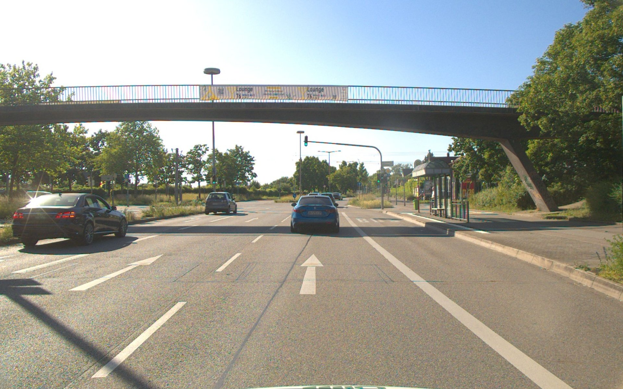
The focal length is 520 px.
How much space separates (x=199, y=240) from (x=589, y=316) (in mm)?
12730

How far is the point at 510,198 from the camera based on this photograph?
3406 centimetres

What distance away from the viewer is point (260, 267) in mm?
11010

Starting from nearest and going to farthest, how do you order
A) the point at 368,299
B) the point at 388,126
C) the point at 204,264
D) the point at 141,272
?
the point at 368,299
the point at 141,272
the point at 204,264
the point at 388,126

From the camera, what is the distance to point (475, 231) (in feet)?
56.6

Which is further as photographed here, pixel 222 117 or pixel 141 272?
pixel 222 117

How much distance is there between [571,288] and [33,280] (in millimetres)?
9780

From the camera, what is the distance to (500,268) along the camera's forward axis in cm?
1052

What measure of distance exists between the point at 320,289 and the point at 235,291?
1.39 meters

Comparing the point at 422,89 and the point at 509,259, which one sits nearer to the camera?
the point at 509,259

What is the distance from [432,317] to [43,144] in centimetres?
3700

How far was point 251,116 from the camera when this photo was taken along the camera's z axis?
29.3 meters

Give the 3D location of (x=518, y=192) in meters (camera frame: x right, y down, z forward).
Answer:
(12.57, 0.08, 32.60)

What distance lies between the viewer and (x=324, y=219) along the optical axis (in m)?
19.1

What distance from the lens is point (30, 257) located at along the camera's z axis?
43.9 feet

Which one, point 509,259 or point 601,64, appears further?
point 601,64

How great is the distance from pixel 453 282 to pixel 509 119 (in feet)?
73.4

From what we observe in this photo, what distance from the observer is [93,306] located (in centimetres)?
743

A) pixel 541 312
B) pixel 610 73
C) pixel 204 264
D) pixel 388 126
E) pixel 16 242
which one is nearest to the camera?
pixel 541 312

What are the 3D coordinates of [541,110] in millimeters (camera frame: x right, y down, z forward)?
(11963, -4101, 27918)

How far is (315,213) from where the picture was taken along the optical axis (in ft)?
62.8

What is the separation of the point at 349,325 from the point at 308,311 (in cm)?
87

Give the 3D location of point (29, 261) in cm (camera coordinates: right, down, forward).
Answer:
(-685, 159, 1247)
